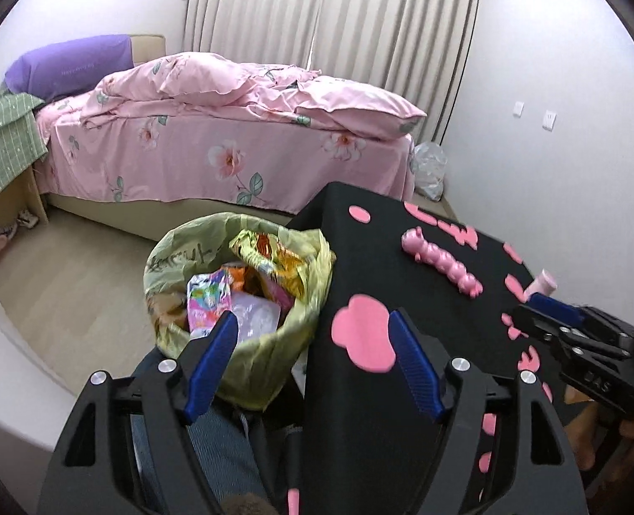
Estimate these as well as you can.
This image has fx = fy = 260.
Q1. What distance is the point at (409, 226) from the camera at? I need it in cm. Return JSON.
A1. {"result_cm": 43.9}

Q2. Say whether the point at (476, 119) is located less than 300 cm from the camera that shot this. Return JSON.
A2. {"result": true}

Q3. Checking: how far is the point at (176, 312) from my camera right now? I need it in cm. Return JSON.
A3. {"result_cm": 24.3}

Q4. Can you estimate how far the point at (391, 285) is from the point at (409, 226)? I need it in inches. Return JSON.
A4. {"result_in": 7.1}

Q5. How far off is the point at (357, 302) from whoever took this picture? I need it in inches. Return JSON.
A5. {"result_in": 10.4}

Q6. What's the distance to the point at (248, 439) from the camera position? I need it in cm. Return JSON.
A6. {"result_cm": 20.9}

